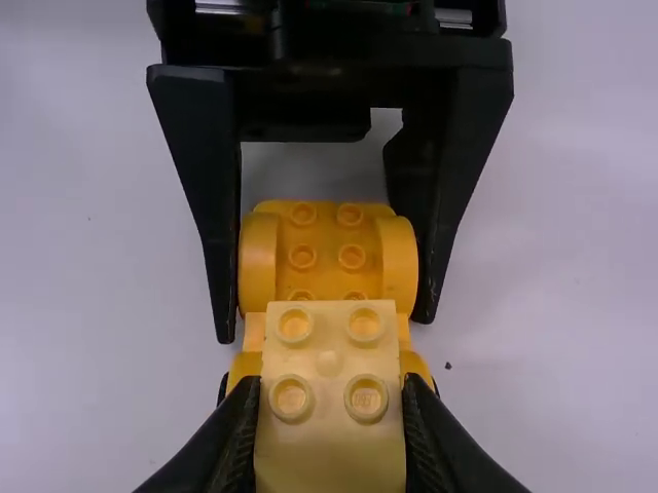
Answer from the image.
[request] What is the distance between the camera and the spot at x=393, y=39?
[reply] 10.6 centimeters
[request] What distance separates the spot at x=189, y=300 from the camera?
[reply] 15.0 centimeters
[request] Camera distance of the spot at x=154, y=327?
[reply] 14.5 centimeters
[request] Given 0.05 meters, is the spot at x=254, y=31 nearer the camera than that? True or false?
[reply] false
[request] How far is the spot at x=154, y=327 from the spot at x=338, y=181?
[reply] 9.4 centimeters
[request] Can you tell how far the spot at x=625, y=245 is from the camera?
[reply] 16.0 centimeters
